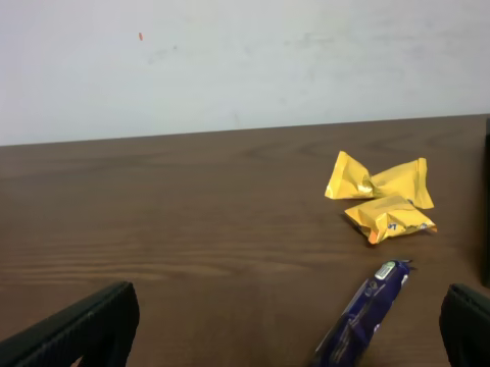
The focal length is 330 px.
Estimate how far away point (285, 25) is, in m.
0.53
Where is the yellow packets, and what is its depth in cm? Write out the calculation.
Pixel: (381, 184)
Edges: (332, 173), (425, 183)
Apparent size = √((425 - 332)² + (183 - 173)²) = 94 px
Actual size ≈ 10.8 cm
Depth = focal length × actual size / apparent size = 330 × 10.8 / 94 = 37.9 cm
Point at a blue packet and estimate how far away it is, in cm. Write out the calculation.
Pixel: (365, 311)
Edges: (348, 305), (378, 326)
Apparent size = √((378 - 348)² + (326 - 305)²) = 37 px
Actual size ≈ 2.7 cm
Depth = focal length × actual size / apparent size = 330 × 2.7 / 37 = 24.1 cm
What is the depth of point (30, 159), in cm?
54.1
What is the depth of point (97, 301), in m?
0.08
